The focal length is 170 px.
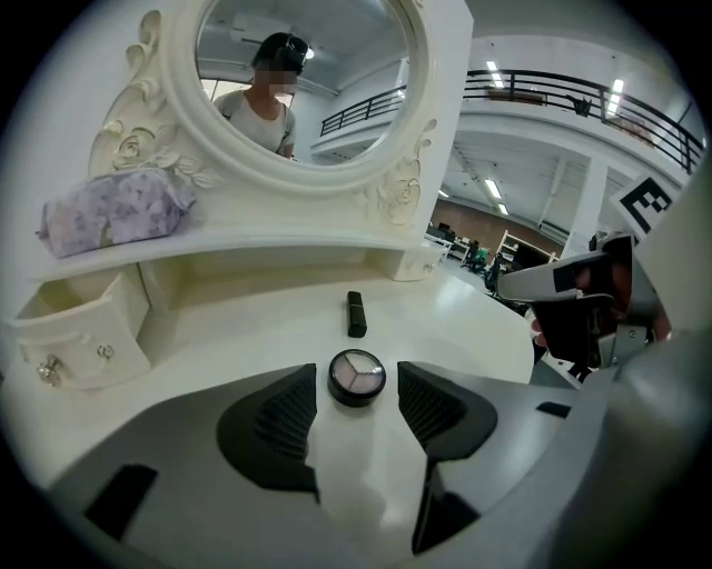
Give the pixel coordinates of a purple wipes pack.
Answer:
(116, 210)

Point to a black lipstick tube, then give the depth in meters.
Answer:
[356, 315], 0.195 meters

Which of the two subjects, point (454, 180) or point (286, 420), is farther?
point (454, 180)

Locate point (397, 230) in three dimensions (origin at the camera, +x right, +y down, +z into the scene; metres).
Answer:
(0.108, -0.143, 0.434)

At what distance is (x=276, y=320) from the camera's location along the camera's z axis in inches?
7.19

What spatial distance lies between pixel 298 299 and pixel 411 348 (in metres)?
0.162

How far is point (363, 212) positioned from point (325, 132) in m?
6.303

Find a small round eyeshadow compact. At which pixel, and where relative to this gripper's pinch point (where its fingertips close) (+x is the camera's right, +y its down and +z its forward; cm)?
(356, 376), offset (-0.9, 2.2, 1.7)

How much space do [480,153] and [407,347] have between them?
4106mm

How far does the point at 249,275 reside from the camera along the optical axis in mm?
247

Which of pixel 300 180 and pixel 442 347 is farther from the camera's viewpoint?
pixel 300 180

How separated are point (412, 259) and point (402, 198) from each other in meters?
0.159

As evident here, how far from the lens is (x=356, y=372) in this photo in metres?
0.130

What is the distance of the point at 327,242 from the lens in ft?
0.693

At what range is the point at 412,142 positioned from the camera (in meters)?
0.313

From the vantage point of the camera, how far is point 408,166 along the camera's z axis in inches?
13.69

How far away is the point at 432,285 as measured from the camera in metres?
0.395

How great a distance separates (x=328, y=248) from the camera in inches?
13.38

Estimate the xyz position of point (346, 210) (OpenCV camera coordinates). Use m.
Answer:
(-0.022, -0.150, 0.327)

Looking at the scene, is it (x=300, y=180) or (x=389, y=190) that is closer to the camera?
(x=300, y=180)
